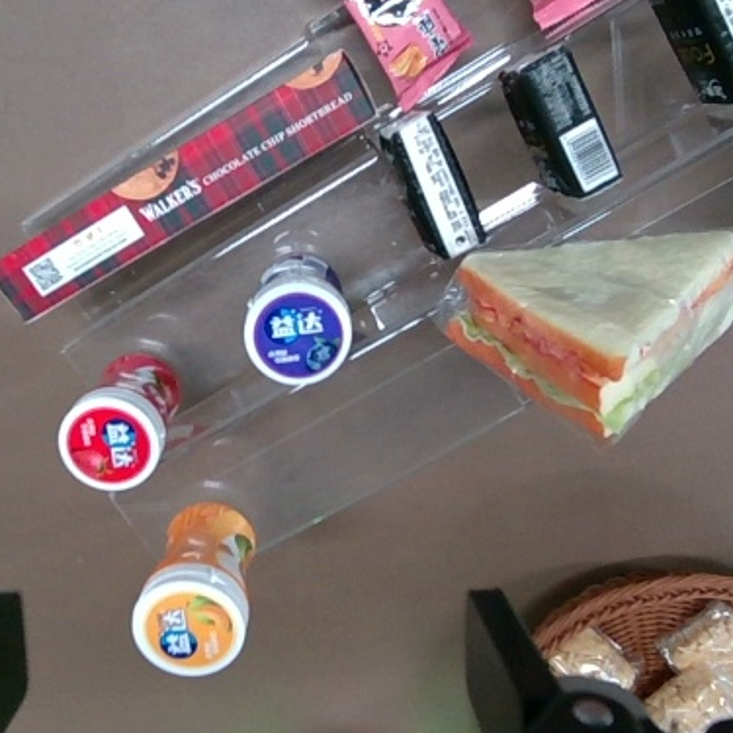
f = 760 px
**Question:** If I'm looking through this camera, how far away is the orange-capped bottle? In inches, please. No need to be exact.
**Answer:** ~14 in.

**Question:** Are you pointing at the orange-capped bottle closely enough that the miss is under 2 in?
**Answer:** No.

